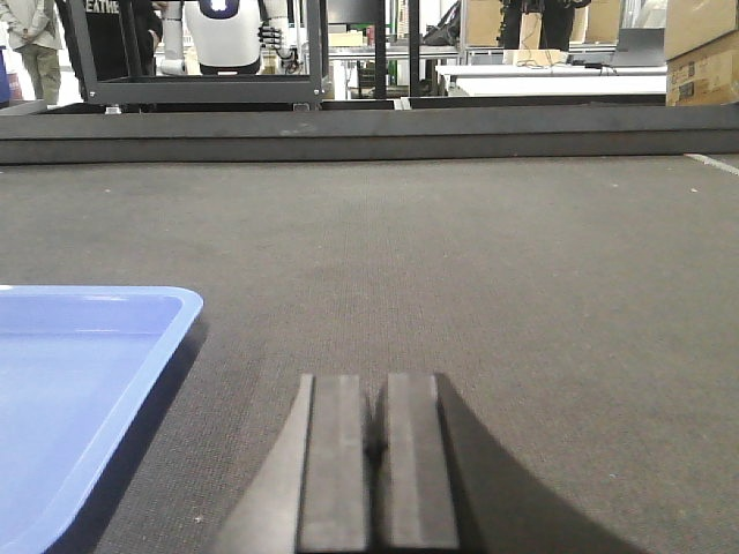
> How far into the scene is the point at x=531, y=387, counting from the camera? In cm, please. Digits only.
37.0
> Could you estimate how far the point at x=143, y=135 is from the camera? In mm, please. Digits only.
950
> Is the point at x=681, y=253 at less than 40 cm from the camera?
No
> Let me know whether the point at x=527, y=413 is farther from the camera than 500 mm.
No
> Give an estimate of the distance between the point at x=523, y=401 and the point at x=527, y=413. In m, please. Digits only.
0.013
